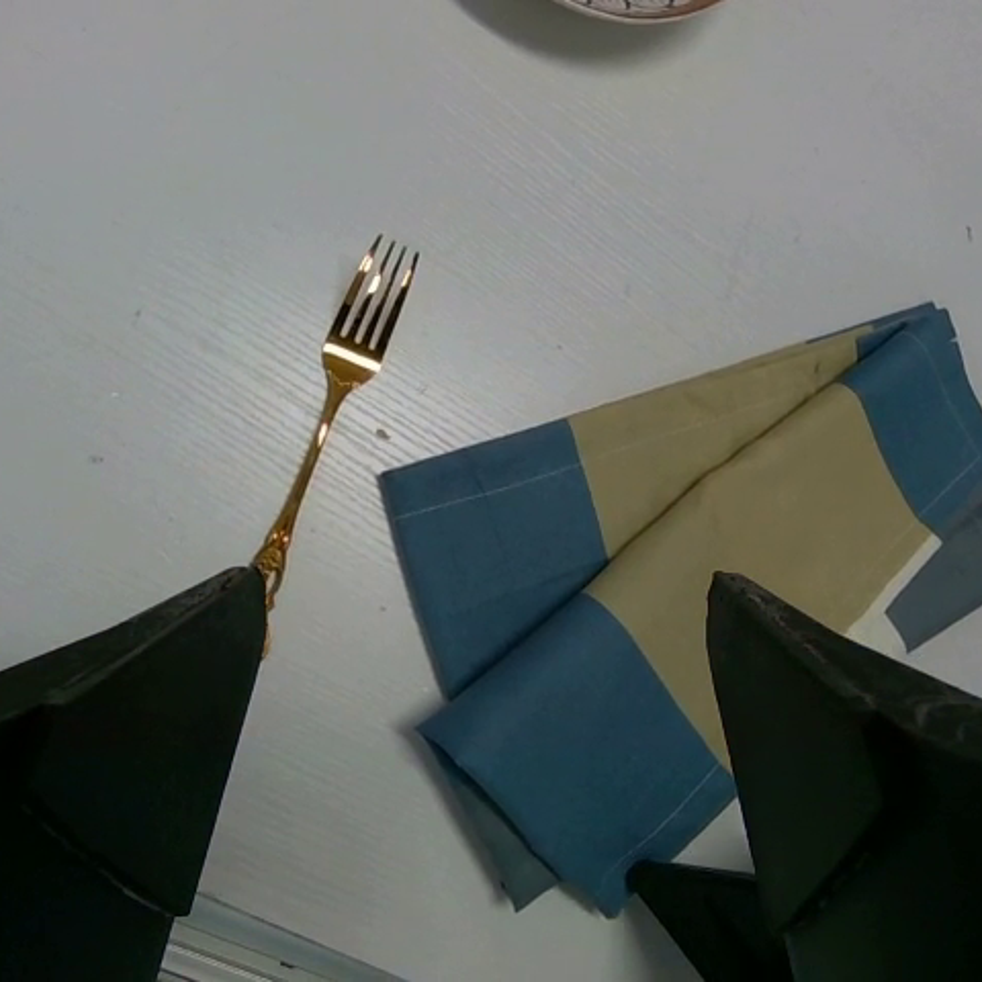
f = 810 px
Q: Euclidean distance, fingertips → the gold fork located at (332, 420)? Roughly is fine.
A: 232mm.
